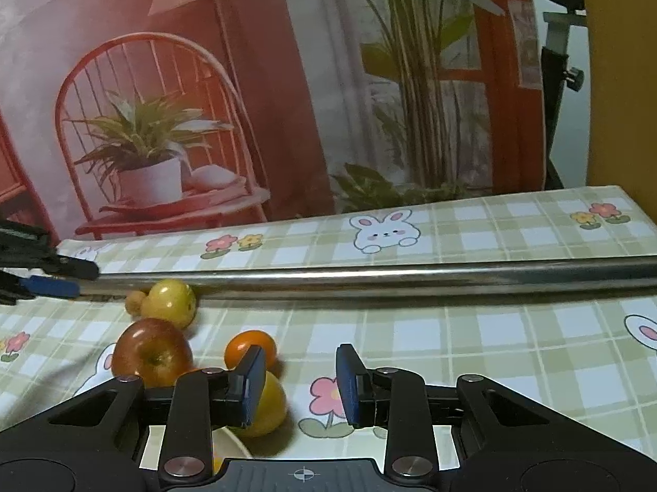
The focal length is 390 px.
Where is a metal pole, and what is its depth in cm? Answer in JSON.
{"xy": [580, 275], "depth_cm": 25.6}
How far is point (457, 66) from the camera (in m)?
0.518
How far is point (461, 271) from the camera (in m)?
0.293
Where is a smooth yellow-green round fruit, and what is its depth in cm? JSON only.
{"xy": [171, 301], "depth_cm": 34.0}
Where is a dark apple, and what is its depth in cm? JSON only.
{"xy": [151, 350], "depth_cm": 26.4}
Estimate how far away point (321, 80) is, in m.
0.572
